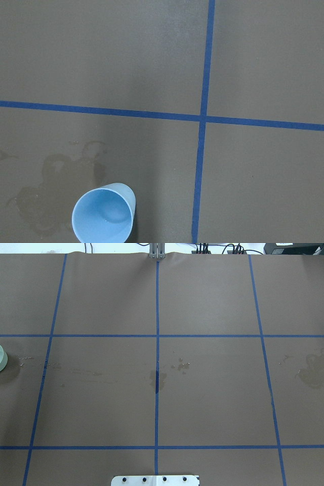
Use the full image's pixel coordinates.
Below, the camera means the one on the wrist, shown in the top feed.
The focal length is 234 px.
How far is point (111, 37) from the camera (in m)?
0.39
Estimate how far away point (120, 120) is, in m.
0.38
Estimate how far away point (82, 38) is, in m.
0.39
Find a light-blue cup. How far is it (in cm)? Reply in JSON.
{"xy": [103, 215], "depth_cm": 35.8}
